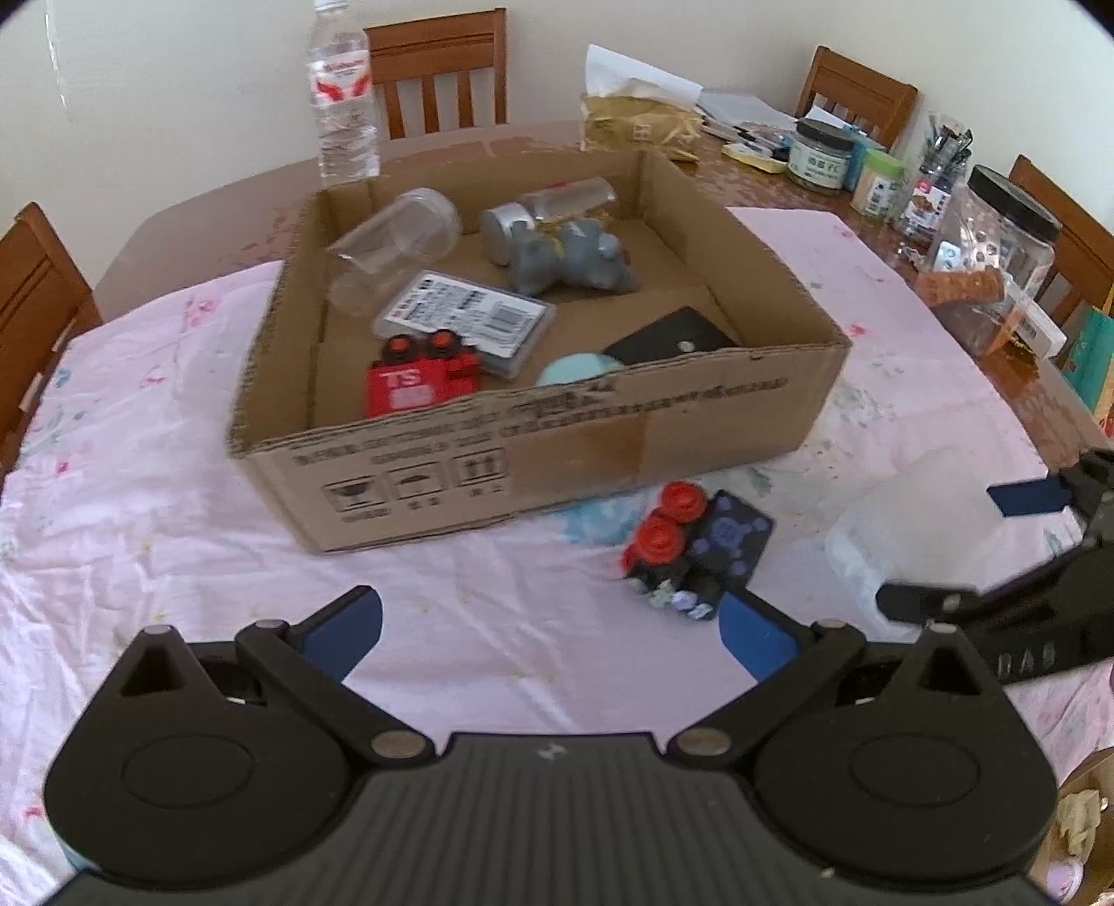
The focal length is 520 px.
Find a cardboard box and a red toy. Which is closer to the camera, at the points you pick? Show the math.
Cardboard box: pixel (349, 482), depth ≈ 17.7 cm
Red toy: pixel (419, 372), depth ≈ 22.1 cm
Compare the depths: 17.7 < 22.1
Closer: cardboard box
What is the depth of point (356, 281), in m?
0.258
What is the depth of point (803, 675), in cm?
7.3
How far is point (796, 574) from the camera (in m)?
0.212
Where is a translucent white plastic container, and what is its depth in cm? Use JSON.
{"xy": [416, 231], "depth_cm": 27.9}
